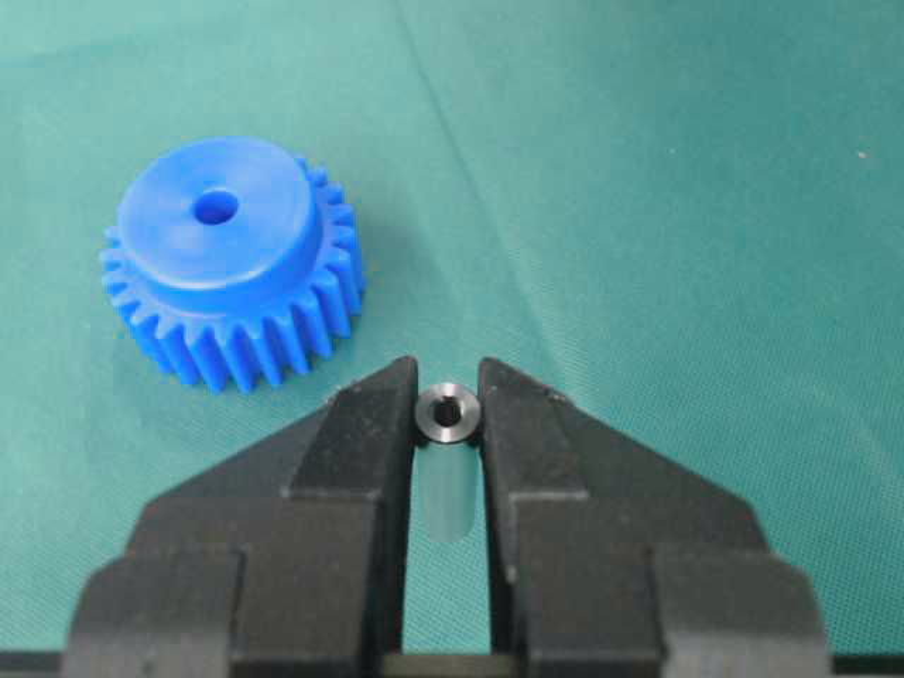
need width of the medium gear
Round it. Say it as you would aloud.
eight centimetres
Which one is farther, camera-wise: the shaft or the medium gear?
the medium gear
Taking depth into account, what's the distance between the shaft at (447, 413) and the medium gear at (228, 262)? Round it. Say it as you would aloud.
thirteen centimetres
